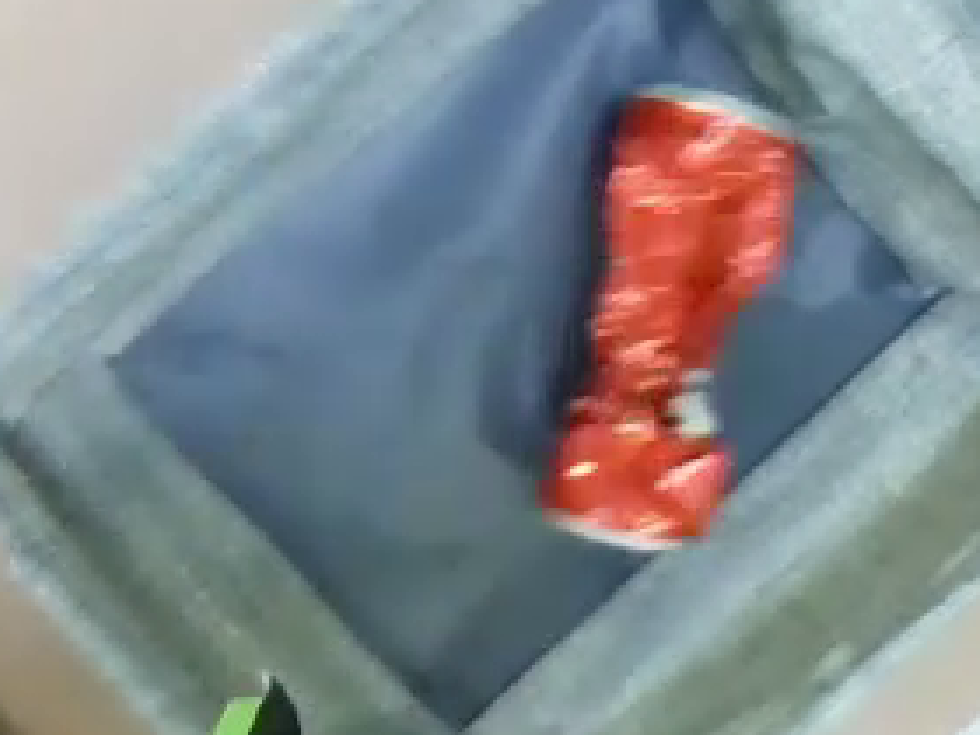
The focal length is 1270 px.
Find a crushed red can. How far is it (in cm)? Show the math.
Location: (698, 201)
Edges: (629, 543), (721, 94)
Size in the image = √((721 - 629)² + (543 - 94)²) = 458 px
Actual size ≈ 12.5 cm
Depth = focal length × actual size / size in the image = 1270 × 12.5 / 458 = 34.7 cm
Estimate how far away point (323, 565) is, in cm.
37.1
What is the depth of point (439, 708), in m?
0.387
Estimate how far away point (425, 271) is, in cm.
36.4
